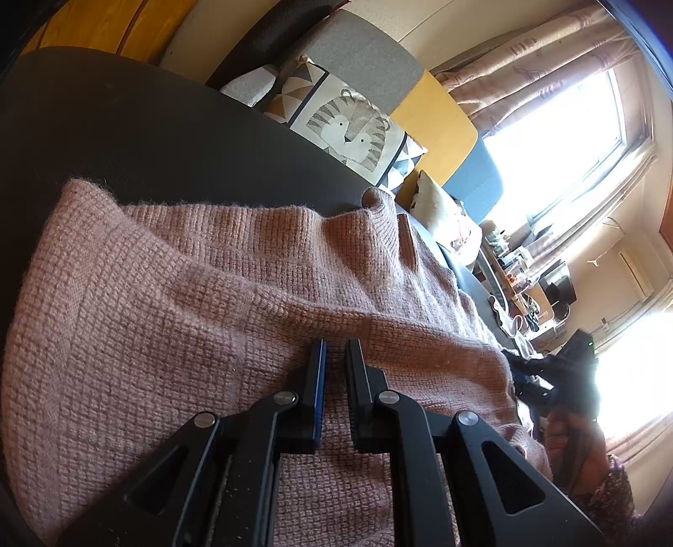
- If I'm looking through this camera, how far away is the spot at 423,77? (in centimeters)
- That's 63.7 centimeters.
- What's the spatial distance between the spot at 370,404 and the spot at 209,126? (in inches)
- My estimate is 9.7 inches.
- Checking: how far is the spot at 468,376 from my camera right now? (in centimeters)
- Looks like 18.3 centimeters.
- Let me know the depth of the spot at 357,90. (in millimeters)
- It's 634 millimeters away.
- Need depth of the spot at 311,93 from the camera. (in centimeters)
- 54.2 centimeters or so.
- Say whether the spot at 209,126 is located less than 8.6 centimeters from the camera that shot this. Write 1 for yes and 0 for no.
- 0
